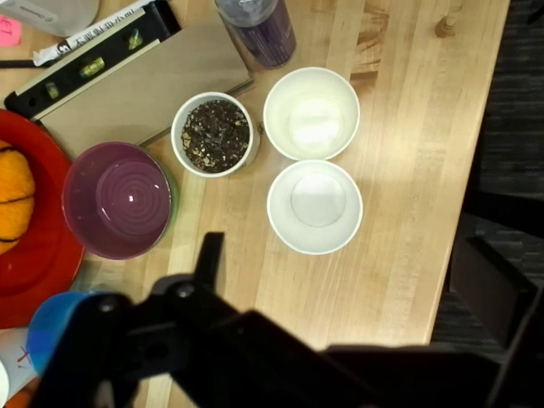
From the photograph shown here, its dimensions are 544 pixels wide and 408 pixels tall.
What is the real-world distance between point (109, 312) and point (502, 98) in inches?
57.27

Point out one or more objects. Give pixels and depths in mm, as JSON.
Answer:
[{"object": "spirit level", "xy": [94, 63], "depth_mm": 449}]

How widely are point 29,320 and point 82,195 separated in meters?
0.172

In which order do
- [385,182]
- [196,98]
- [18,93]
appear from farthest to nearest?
[18,93] > [385,182] > [196,98]

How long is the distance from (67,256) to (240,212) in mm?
213

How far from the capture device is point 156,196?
1.463 feet

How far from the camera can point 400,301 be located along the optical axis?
42.5 cm

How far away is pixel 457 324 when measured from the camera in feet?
4.504

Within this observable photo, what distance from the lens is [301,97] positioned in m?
0.407

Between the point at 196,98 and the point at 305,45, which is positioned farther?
the point at 305,45

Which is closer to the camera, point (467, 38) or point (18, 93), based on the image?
point (467, 38)

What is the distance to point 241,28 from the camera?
13.00 inches

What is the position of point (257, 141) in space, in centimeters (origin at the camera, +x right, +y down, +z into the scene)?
(-1.4, -6.1, 40.9)

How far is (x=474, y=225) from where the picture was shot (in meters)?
1.341

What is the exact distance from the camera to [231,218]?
446mm

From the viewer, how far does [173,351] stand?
113mm

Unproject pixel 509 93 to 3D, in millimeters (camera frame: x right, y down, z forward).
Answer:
(729, -339, 1291)

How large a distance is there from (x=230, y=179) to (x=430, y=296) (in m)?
0.237
